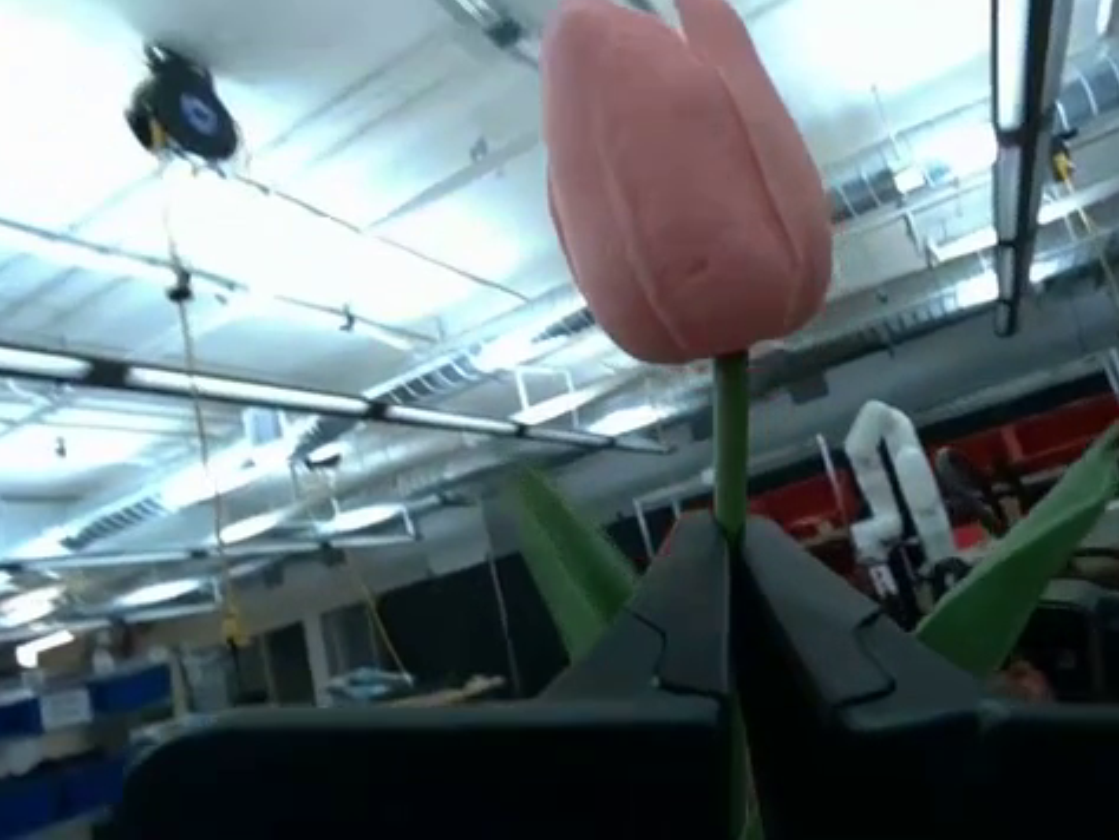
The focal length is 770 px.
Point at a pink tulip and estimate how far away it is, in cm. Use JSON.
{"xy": [688, 204], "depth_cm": 9.1}
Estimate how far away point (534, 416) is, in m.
4.833
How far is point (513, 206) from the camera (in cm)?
358.4
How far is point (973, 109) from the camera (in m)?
3.590
